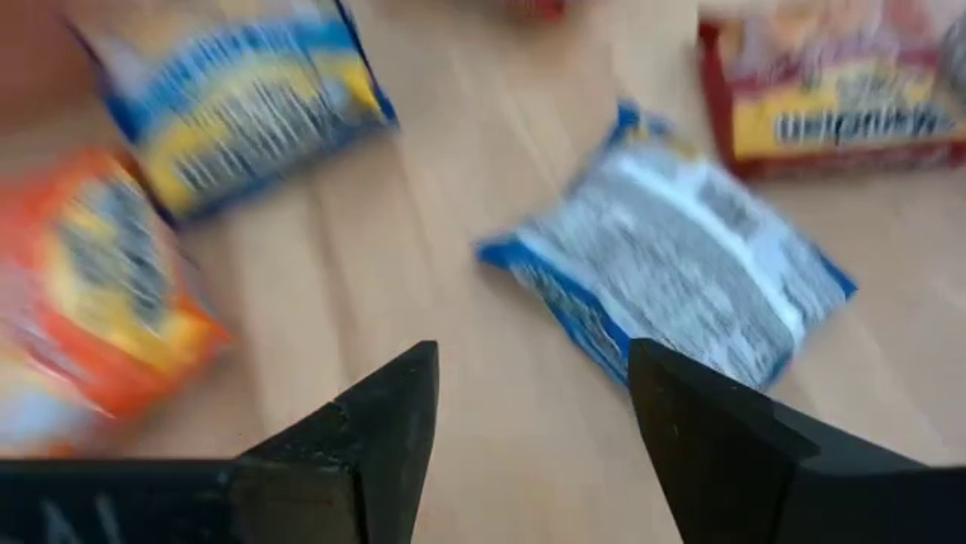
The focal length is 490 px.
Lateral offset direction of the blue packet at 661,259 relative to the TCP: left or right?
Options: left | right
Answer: right
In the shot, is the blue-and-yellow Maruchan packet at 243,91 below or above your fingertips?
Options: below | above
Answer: above
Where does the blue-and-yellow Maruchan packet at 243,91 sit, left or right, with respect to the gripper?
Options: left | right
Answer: left
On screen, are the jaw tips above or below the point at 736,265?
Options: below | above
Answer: below
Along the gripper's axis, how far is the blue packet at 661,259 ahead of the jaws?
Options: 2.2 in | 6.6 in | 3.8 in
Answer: 3.8 in
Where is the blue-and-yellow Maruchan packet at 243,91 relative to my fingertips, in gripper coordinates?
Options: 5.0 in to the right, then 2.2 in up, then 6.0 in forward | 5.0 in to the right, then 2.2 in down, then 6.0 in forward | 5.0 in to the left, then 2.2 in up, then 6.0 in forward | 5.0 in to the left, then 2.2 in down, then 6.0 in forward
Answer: 5.0 in to the left, then 2.2 in up, then 6.0 in forward
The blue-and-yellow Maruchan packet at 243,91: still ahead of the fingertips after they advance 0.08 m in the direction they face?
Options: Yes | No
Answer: Yes
